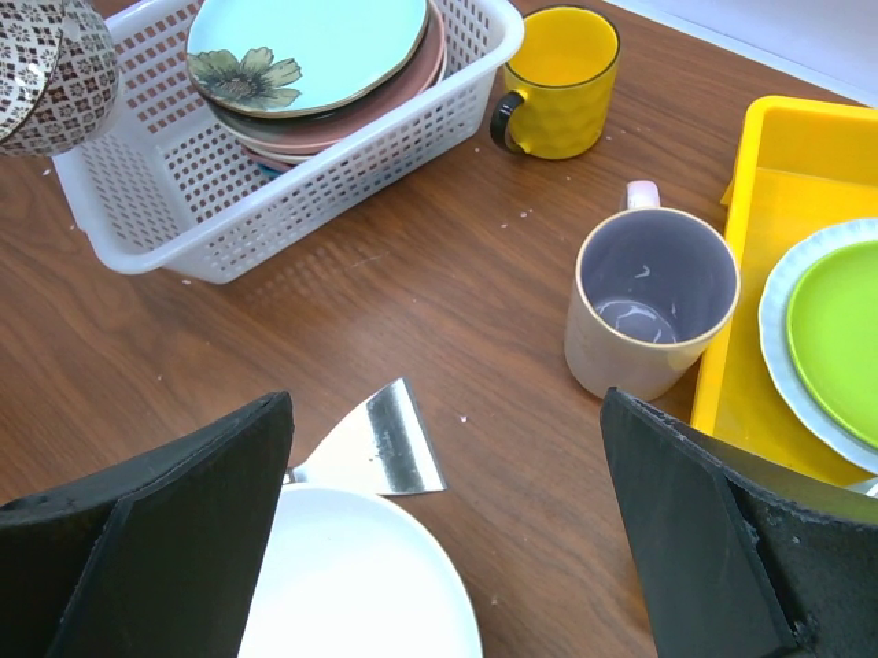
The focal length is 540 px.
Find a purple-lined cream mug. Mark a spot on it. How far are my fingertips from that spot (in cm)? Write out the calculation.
Where the fingertips would meet: pixel (444, 402), depth ≈ 14.9 cm
Purple-lined cream mug: pixel (656, 280), depth ≈ 34.8 cm
Forward = object depth − fingertip depth = 34.8 − 14.9 = 19.9 cm
Right of the fingertips ≈ 13.5 cm
Down from the fingertips ≈ -5.5 cm
Distance = √(forward² + right² + down²) = √(19.9² + 13.5² + (-5.5)²) = 24.7 cm
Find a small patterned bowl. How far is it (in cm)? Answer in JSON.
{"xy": [59, 69], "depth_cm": 25.8}
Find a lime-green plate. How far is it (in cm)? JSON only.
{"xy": [833, 300], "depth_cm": 35.5}
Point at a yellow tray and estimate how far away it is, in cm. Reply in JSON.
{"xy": [805, 167], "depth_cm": 41.6}
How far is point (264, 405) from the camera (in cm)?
13.0
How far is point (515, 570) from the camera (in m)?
0.349
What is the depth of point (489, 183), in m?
0.468
